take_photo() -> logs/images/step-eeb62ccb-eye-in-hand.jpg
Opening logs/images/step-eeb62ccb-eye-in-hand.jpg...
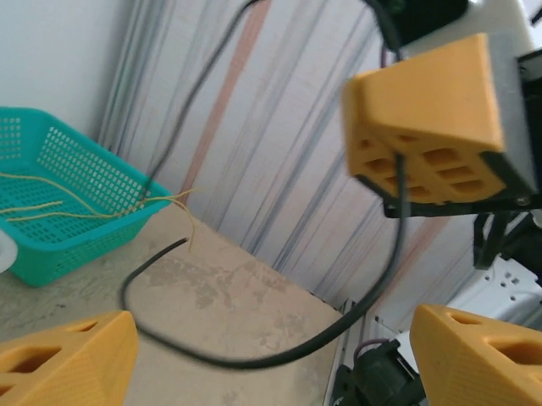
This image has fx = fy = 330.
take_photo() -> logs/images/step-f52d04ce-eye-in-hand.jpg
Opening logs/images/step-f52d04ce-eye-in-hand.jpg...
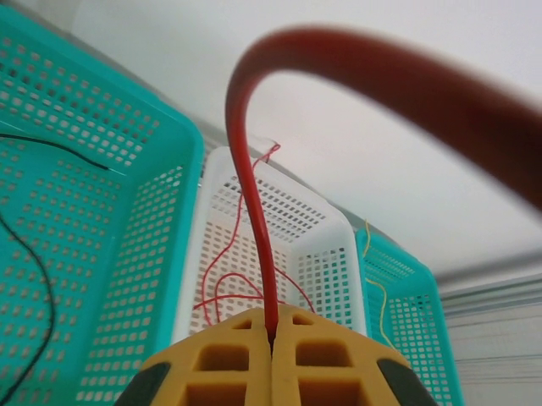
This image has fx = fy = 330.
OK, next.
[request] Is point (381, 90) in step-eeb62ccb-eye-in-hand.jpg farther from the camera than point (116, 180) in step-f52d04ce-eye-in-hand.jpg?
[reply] No
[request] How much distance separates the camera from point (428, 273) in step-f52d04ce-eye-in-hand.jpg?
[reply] 64.1 cm
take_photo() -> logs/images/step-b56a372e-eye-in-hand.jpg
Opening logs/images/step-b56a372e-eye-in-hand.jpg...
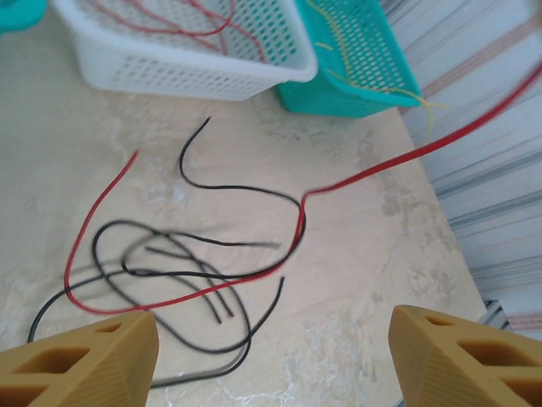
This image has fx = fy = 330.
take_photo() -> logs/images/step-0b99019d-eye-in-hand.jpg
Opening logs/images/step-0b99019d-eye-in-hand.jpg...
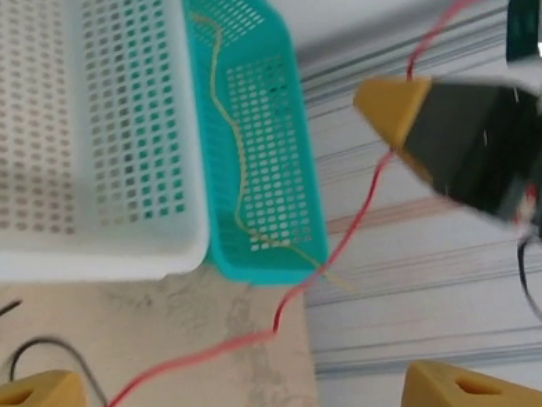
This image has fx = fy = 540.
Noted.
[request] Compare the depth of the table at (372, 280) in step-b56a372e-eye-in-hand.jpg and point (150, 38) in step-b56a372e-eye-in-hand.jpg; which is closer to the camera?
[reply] Point (150, 38) in step-b56a372e-eye-in-hand.jpg
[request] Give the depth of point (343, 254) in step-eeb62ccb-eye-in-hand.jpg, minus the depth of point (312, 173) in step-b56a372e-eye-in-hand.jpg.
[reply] 26.9 cm
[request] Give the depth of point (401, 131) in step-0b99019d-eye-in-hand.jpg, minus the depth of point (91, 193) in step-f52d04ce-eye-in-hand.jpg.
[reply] -8.5 cm
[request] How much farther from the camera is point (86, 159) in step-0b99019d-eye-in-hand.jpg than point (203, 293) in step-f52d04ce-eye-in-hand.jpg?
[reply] 6.1 cm
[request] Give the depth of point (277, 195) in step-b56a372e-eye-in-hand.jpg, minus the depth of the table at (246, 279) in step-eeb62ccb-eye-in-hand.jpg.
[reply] -24.1 cm
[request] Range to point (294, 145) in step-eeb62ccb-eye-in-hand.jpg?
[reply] 72.3 cm
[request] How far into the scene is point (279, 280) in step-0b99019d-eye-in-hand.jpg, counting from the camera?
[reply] 53.0 cm
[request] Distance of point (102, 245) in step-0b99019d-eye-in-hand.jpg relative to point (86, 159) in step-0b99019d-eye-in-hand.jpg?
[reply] 8.3 cm
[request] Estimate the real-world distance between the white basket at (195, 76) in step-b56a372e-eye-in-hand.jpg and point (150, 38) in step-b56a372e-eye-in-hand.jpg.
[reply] 11.2 cm
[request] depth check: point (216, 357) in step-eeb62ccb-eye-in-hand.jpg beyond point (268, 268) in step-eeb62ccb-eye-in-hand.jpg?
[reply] No
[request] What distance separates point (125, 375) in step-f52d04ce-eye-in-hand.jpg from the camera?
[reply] 25.0 cm
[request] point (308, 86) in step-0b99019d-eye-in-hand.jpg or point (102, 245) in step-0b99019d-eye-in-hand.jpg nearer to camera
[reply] Point (102, 245) in step-0b99019d-eye-in-hand.jpg
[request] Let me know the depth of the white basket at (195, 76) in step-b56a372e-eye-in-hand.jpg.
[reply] 31.7 cm
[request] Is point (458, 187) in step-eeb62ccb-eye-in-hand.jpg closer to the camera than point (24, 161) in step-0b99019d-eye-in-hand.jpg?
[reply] Yes
